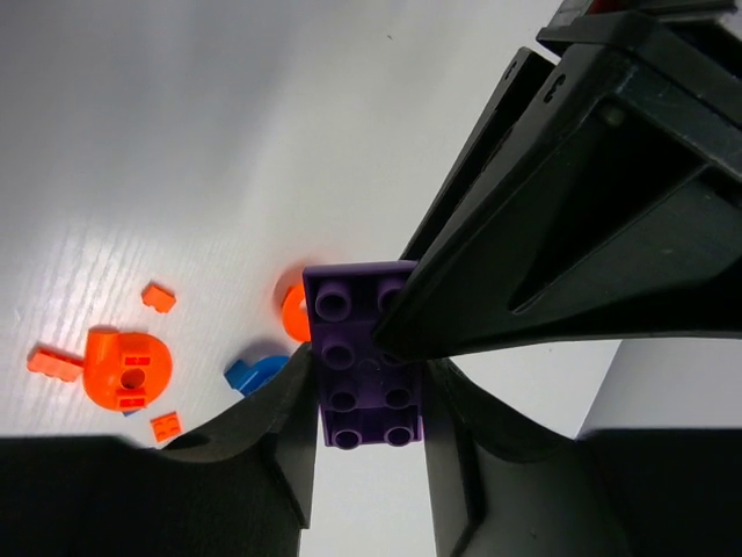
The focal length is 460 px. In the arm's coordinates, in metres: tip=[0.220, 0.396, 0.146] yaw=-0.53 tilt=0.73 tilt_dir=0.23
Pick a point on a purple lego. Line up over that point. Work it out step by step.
Purple lego: pixel (365, 371)
Spot straight below the gripper: (370, 350)
Gap right in the image ≈ -0.011 m
Gap up in the image ≈ 0.003 m
Image right, in the arm's axes = (cos(yaw), sin(yaw)) = (cos(-0.53), sin(-0.53)) = (0.863, -0.506)
Image up, in the arm's axes = (-sin(yaw), cos(yaw)) = (0.506, 0.863)
Move = gap right × image right + gap up × image up = -0.011 × (0.863, -0.506) + 0.003 × (0.506, 0.863) = (-0.008, 0.008) m
New position = tip + move = (0.220, 0.396) + (-0.008, 0.008) = (0.212, 0.404) m
Length of the move = √((-0.008)² + 0.008²) = 0.011 m
Lined up before the move (within 0.02 m)? 0.011 < 0.02, so yes
